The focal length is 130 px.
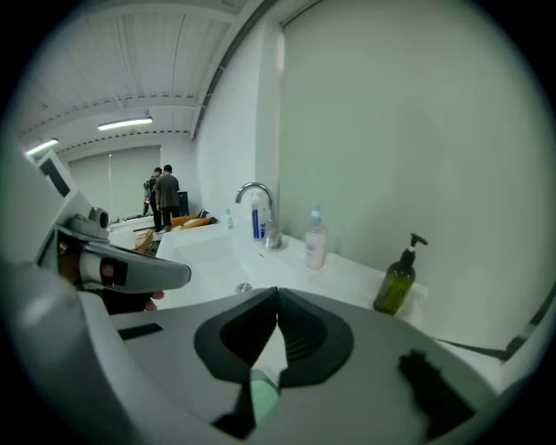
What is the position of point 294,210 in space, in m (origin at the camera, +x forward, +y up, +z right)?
(0.735, 0.074, 0.083)

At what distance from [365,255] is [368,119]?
533 millimetres

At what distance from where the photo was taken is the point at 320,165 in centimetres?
56.2

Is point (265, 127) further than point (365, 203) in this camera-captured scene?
Yes

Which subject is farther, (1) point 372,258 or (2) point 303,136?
(2) point 303,136

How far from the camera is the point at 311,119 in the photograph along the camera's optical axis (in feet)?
1.757

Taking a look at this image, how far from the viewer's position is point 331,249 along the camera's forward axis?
59.1 centimetres

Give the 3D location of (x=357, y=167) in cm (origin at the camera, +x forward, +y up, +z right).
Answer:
(44.0, 21.9, 30.2)

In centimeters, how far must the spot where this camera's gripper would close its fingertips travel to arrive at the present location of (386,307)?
27.8

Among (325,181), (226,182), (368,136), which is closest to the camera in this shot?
(368,136)

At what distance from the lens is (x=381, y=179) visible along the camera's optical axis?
38.4 centimetres

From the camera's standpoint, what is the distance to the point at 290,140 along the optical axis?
2.166 feet

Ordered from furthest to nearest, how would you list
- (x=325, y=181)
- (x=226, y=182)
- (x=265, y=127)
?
(x=226, y=182), (x=265, y=127), (x=325, y=181)

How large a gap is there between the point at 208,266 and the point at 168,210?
277.0 cm

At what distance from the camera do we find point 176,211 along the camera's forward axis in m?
2.463

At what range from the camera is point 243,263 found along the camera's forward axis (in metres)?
0.607

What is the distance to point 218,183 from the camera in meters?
1.310

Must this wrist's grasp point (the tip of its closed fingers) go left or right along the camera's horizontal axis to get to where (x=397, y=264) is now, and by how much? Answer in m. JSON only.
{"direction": "right", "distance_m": 0.236}

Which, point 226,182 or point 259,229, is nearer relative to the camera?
point 259,229

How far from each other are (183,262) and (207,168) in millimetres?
1716

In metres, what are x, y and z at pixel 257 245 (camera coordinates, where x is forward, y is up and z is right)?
(0.540, -0.091, -0.091)

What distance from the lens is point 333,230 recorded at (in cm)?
57.1

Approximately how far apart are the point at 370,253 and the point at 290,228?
17.62 inches

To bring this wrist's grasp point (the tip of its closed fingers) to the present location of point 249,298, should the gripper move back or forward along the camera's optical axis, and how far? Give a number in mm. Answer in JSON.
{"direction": "back", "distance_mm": 18}

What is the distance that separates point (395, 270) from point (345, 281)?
0.151 m

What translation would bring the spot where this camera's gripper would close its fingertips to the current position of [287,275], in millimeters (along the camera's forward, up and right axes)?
(288, -111, 31)

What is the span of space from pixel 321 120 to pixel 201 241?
82.9cm
